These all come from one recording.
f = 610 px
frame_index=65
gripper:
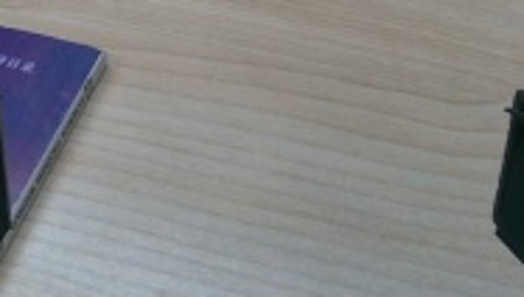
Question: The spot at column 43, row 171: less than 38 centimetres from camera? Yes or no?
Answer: Yes.

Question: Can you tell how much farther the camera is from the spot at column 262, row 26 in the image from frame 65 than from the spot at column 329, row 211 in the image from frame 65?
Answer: About 4 centimetres.

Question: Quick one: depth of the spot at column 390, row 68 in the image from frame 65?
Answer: About 20 centimetres.

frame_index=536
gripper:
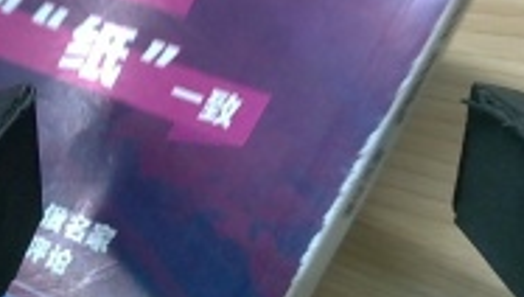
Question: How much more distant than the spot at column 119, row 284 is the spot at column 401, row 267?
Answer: About 2 centimetres.

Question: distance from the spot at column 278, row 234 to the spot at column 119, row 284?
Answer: About 3 centimetres.

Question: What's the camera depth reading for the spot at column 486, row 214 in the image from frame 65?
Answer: About 17 centimetres.

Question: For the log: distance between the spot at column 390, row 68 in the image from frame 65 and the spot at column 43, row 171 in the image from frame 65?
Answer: About 11 centimetres.

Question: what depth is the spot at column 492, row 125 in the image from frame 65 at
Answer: About 19 centimetres.

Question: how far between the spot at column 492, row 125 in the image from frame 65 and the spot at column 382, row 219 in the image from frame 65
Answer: About 5 centimetres.

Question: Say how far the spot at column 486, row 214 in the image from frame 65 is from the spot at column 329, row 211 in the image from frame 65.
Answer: About 4 centimetres.

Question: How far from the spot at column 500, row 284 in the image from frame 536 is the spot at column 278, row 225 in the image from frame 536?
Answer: About 5 centimetres.

